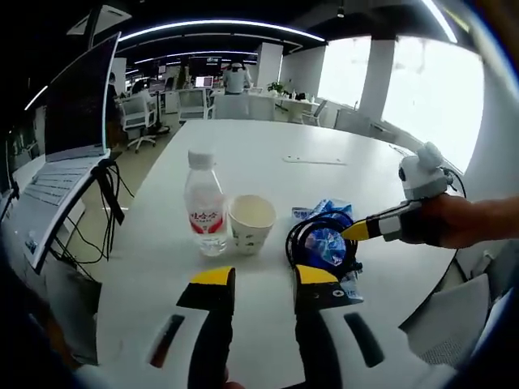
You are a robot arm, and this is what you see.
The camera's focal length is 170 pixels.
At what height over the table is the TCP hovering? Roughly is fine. 14 cm
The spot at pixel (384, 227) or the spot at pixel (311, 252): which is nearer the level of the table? the spot at pixel (311, 252)
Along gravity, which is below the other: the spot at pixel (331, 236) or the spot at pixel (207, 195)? the spot at pixel (331, 236)
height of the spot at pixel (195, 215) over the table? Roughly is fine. 10 cm
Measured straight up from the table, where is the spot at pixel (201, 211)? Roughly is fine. 11 cm
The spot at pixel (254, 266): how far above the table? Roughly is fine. 0 cm
